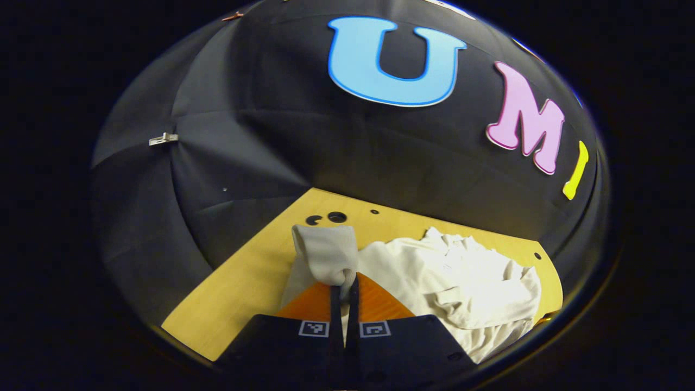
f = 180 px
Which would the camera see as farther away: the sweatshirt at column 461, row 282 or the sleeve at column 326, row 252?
the sweatshirt
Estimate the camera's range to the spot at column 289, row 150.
19.8 in
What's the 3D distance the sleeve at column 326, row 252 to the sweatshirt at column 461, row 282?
13.7 in
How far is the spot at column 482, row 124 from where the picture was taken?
11.3 in
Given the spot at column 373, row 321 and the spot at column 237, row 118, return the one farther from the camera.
the spot at column 237, row 118
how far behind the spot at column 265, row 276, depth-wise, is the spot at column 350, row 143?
6.7 in
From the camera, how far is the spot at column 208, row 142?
15.8 in
